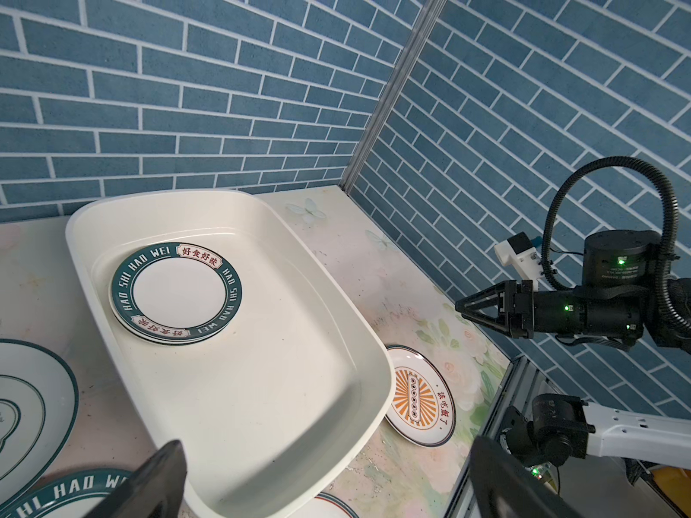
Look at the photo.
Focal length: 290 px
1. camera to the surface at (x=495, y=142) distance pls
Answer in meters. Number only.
0.766
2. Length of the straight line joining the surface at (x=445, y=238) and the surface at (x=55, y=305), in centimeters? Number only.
86.9
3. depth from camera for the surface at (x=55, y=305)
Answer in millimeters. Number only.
364
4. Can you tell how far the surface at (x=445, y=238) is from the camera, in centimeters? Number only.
88.9
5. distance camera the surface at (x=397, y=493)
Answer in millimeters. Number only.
408
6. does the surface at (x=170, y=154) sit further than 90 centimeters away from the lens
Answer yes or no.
No.
